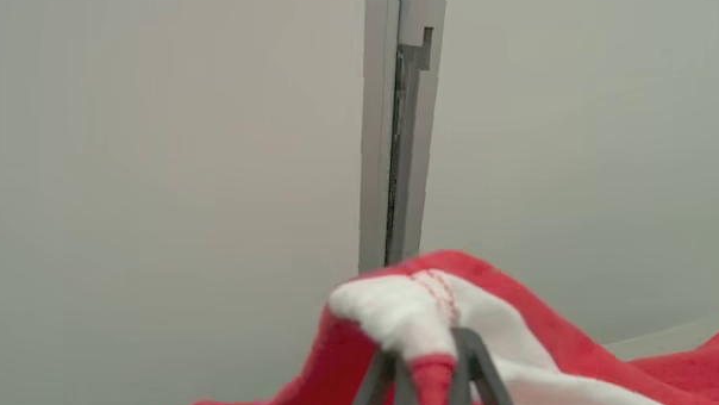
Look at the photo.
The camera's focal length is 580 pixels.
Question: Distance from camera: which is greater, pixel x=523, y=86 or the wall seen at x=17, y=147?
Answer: pixel x=523, y=86

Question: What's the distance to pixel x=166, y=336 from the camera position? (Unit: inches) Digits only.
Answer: 21.4

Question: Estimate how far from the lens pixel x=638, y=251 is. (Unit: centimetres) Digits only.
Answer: 71.4

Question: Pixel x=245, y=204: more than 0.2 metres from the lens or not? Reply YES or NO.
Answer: YES

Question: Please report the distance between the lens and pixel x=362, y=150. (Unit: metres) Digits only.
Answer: 0.539

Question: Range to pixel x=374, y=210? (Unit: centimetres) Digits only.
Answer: 57.0

